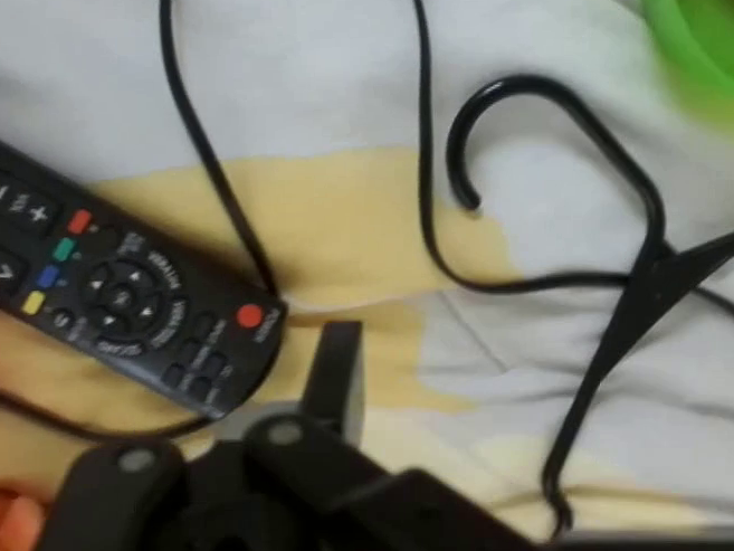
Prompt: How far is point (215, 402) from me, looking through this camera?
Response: 29.5 cm

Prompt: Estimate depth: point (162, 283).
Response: 28.3 cm

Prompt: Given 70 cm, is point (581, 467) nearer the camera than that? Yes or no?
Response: yes

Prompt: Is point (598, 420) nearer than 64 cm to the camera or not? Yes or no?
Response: yes

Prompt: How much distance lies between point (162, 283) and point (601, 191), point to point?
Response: 16.3 cm

